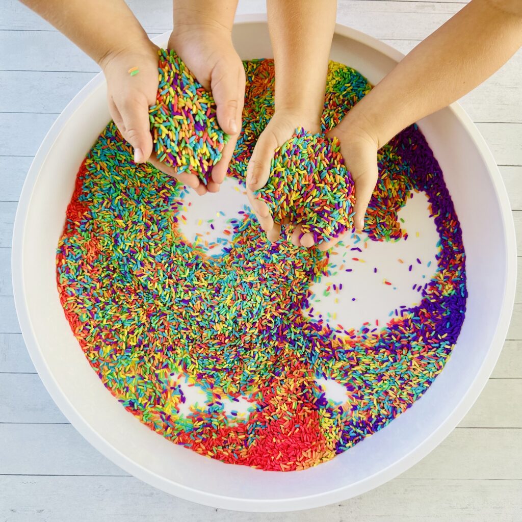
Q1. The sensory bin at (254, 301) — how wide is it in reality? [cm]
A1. ~36 cm

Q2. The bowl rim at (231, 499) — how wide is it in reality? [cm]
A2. ~41 cm

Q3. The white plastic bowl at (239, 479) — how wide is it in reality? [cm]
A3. ~43 cm

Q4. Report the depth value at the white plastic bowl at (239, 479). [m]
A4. ~0.66 m

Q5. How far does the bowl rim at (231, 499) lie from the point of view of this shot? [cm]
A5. ~62 cm

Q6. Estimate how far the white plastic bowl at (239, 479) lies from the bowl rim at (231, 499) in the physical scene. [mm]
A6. ~35 mm

